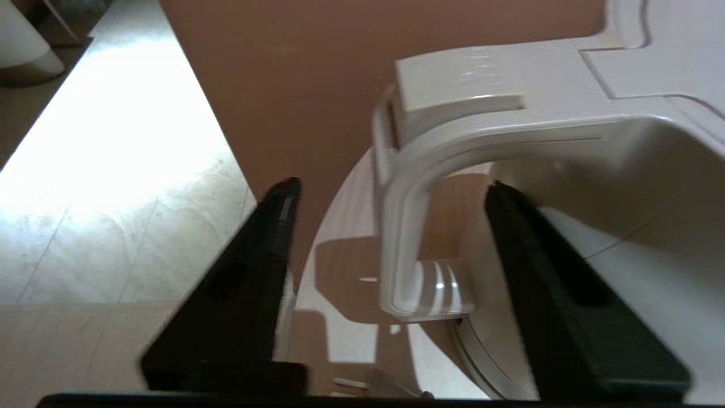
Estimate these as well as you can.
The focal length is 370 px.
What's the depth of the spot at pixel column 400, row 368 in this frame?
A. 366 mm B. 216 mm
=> B.
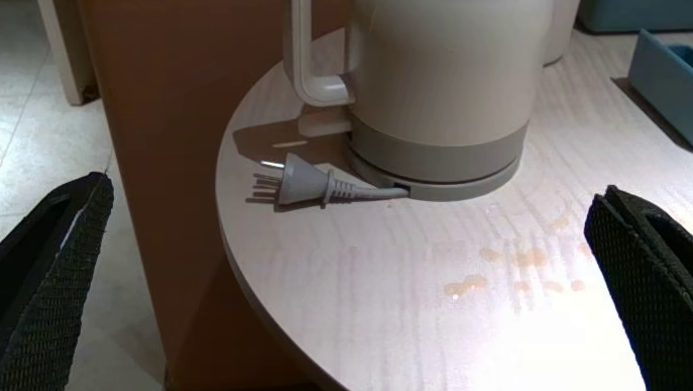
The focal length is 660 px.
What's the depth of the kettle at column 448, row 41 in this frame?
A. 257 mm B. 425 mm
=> B.
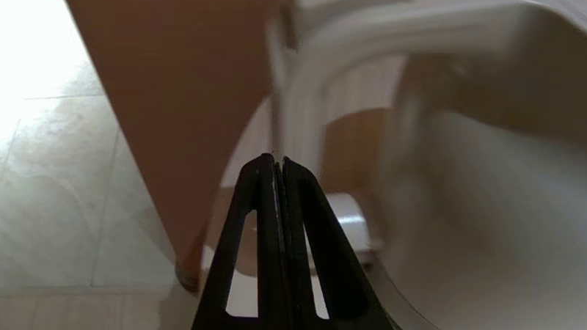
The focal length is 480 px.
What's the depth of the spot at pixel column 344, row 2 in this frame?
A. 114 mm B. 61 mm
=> A.
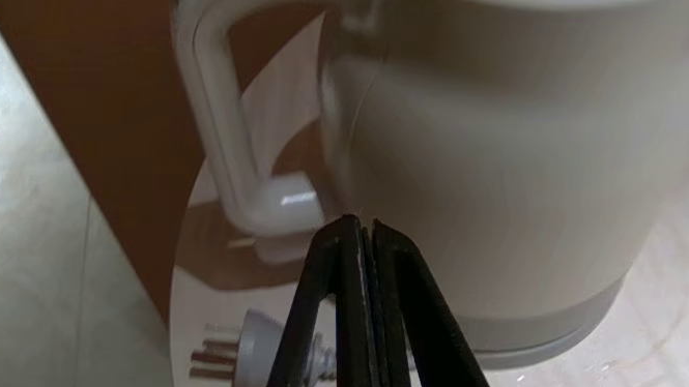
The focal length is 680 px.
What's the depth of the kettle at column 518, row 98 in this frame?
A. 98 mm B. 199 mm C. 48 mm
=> B.
